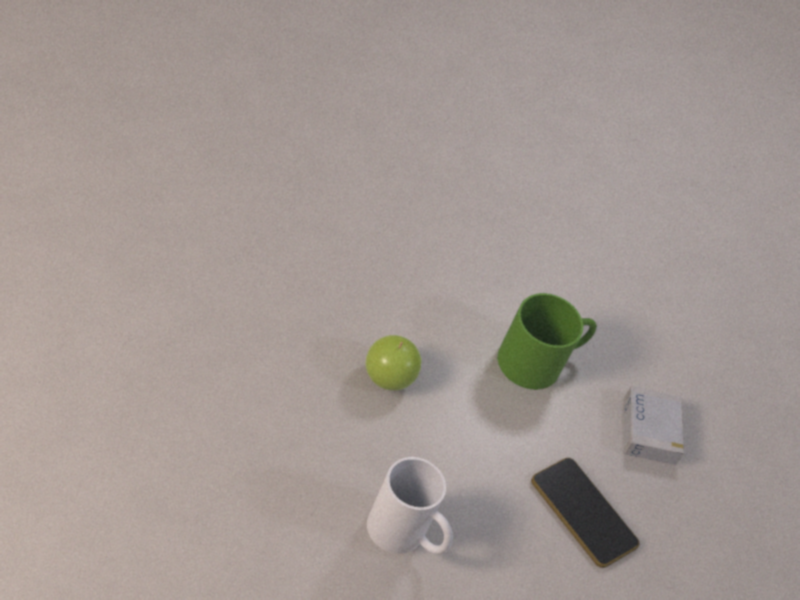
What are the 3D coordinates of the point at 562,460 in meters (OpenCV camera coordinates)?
(0.202, 0.200, 2.001)

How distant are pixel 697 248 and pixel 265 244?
63.3 cm

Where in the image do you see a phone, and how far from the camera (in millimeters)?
[585, 512], 1961 millimeters

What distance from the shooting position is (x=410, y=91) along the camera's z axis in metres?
2.36

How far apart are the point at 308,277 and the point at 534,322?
11.83 inches

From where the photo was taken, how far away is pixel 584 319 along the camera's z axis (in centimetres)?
205.5

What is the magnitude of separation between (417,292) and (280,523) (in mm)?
411

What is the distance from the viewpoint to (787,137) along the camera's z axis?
8.213 feet

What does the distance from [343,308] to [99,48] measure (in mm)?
537

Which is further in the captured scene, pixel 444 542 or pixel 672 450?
pixel 672 450

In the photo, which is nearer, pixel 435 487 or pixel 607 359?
pixel 435 487

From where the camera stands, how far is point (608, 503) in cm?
197.8

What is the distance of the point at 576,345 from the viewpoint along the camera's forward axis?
209.7cm

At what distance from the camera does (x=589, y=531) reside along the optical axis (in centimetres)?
194.5

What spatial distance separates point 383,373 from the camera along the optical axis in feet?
6.47

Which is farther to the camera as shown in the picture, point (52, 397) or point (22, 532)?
point (52, 397)

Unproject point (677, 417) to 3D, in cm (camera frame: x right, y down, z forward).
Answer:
(35.6, 15.1, 206.3)

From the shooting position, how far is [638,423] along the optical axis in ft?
6.70
